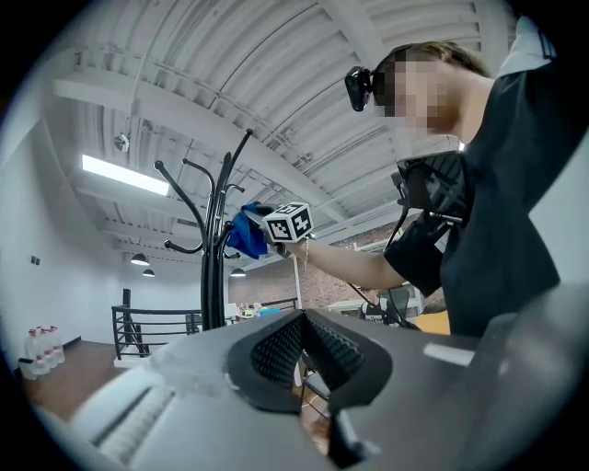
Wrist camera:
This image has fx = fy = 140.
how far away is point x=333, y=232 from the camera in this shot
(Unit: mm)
3764 millimeters or so.
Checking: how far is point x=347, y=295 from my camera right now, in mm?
That's 3244 millimeters.
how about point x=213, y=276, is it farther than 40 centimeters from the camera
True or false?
False.
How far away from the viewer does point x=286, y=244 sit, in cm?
About 35.9 centimeters.
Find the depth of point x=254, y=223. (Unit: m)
0.355 meters from the camera.
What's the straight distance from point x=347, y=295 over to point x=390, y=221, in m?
My estimate is 2.093 meters.
